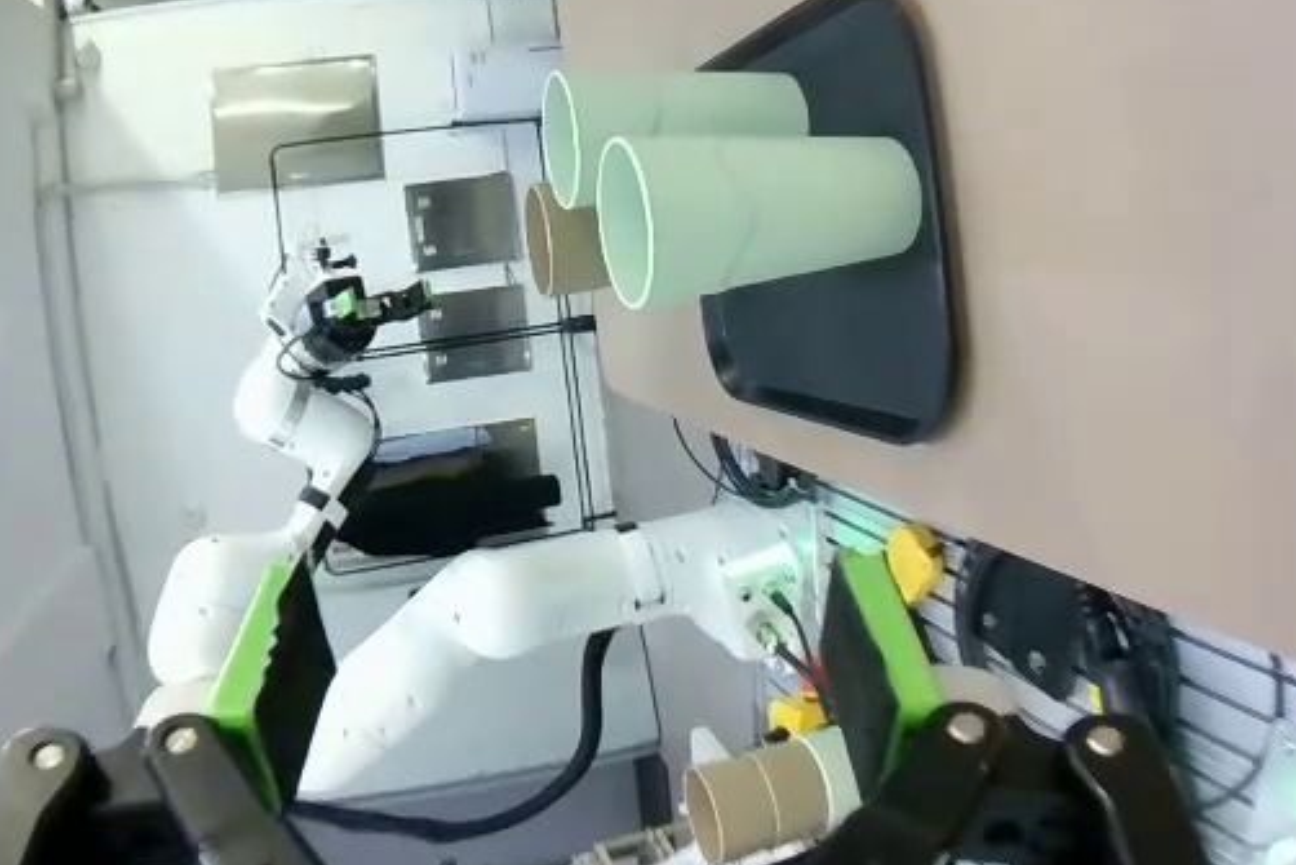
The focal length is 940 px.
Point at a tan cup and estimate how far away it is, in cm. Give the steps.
Position in the image: (564, 236)
Edge pixels: (554, 194), (573, 293)
Size in pixels = sqrt((573 - 554)^2 + (293 - 194)^2) = 101 px
Physical size: about 7.2 cm
Depth = focal length * physical size / size in pixels = 940 * 7.2 / 101 = 67.0 cm
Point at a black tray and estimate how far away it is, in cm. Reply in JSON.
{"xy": [845, 347], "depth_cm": 57.2}
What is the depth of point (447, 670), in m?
0.929
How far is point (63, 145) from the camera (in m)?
3.938
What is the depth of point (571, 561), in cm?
94.3
